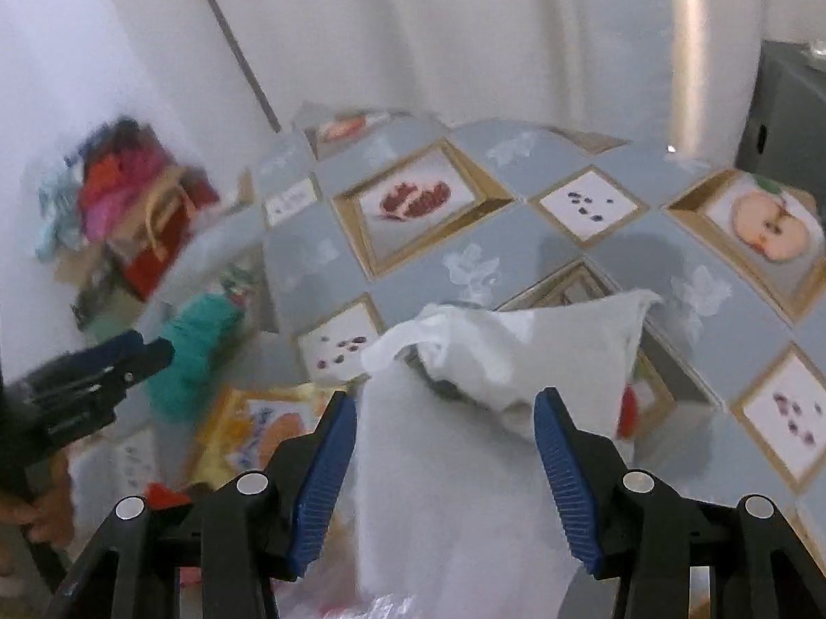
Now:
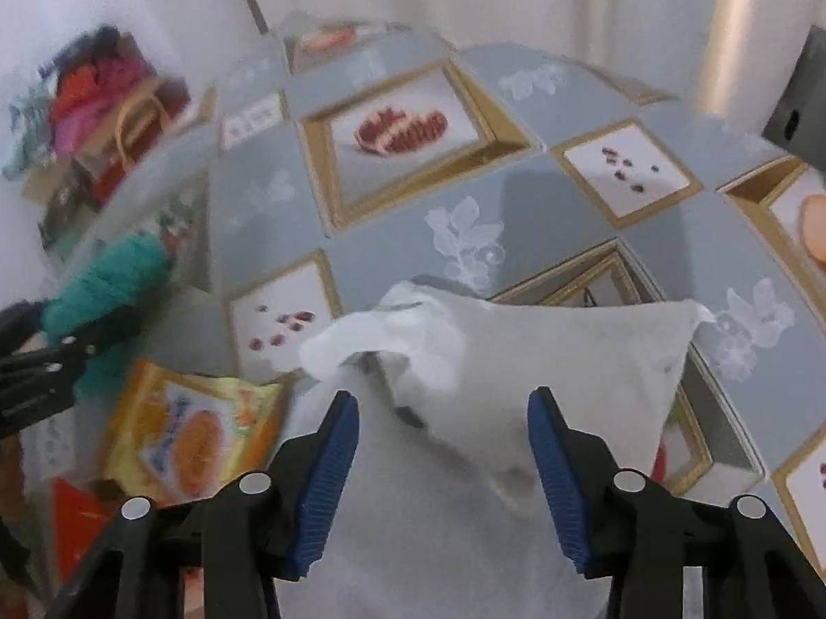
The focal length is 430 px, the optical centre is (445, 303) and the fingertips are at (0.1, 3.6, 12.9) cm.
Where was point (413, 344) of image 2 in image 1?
[441, 335]
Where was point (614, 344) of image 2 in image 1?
[584, 325]
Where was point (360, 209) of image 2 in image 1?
[392, 261]
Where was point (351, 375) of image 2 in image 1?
[401, 365]
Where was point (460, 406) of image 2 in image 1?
[479, 377]
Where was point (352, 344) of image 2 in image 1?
[399, 344]
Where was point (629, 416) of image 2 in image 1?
[600, 374]
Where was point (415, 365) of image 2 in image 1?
[445, 349]
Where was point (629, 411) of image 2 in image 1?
[601, 369]
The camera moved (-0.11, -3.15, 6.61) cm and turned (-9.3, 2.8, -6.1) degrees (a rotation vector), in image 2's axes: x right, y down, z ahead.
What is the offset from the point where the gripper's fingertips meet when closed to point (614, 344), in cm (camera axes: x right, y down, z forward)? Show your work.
In image 1: (584, 325)
Lens distortion: small
Corrected for the turn = (584, 325) rotated by (9.3, -2.8, 6.1) degrees = (562, 269)
Shift in y = 269 - 344 = -75 px
Pixels from centre = 269 - 303 = -34 px
Depth = (focal length * move down - pixels from centre * move ahead) / shift = (430 * (-3.15) - (-34) * 6.61) / (-75) = (-1354.5 - (-224.74)) / (-75) = -1129.76 / (-75) = 15.1 cm
Right of the camera ~ 6.3 cm
Down from the camera ~ 1.5 cm
From the fingertips = (right, down, depth) - fingertips = (6.3, 1.5, 15.1) - (0.1, 3.6, 12.9) = (6.2, -2.1, 2.2) cm
Would closing now pinch that exact spot? no
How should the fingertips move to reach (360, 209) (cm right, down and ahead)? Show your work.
In image 1: (392, 261)
Lens distortion: too large to triangulate
Depth ~ 21.3 cm
Right of the camera ~ -4.3 cm
Down from the camera ~ -4.8 cm
From the fingertips = (right, down, depth) - fingertips = (-4.3, -4.8, 21.3) - (0.1, 3.6, 12.9) = (-4.4, -8.4, 8.4) cm
Would closing now pinch that exact spot? no
